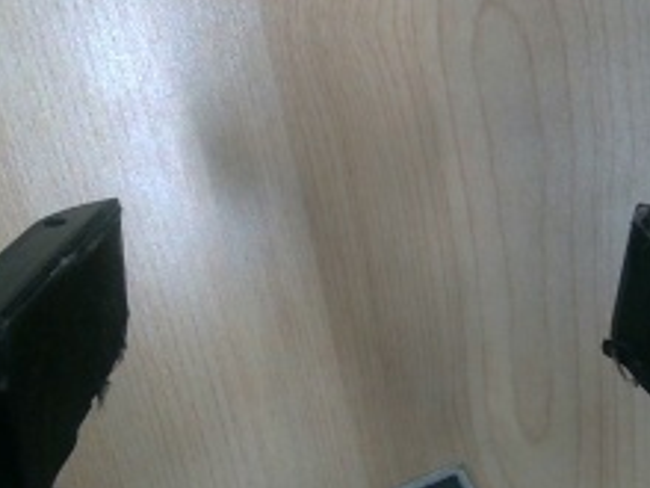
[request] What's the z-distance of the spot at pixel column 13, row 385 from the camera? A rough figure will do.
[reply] approx. 7 centimeters
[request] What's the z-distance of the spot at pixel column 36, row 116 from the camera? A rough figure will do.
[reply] approx. 14 centimeters
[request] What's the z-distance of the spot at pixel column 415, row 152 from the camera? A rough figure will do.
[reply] approx. 14 centimeters
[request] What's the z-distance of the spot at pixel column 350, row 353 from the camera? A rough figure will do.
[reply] approx. 15 centimeters
